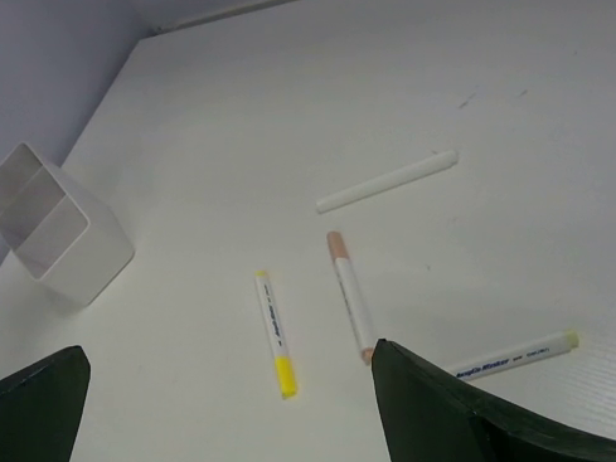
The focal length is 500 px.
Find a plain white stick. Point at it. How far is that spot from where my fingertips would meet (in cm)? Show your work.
Where the fingertips would meet: at (229, 353), depth ≈ 14.9 cm
Plain white stick: at (444, 160), depth ≈ 39.3 cm
Forward = object depth − fingertip depth = 39.3 − 14.9 = 24.4 cm
Right of the fingertips ≈ 16.2 cm
Down from the fingertips ≈ -12.2 cm
Distance = √(forward² + right² + down²) = √(24.4² + 16.2² + (-12.2)²) = 31.7 cm
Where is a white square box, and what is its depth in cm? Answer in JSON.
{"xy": [63, 234], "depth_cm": 57.3}
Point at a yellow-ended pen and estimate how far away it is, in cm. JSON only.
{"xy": [285, 373], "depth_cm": 38.6}
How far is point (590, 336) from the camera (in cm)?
28.3
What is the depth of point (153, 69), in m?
0.798
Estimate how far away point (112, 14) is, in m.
0.849
